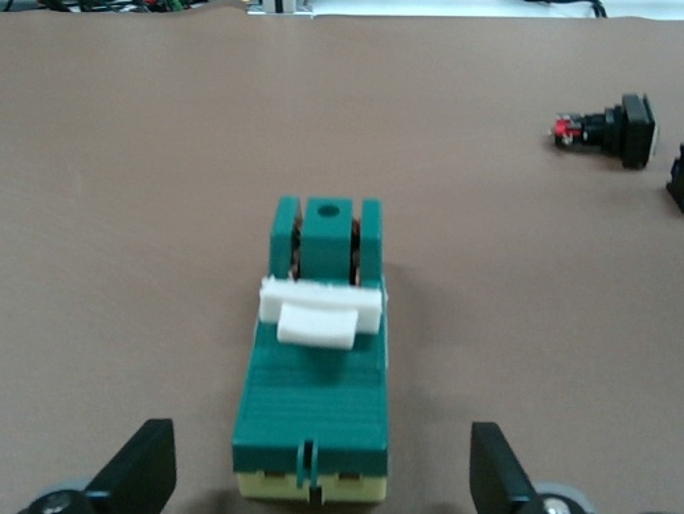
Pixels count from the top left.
Q1. what is distance of the load switch to the camera
I need it in millimetres.
A1. Approx. 155 millimetres

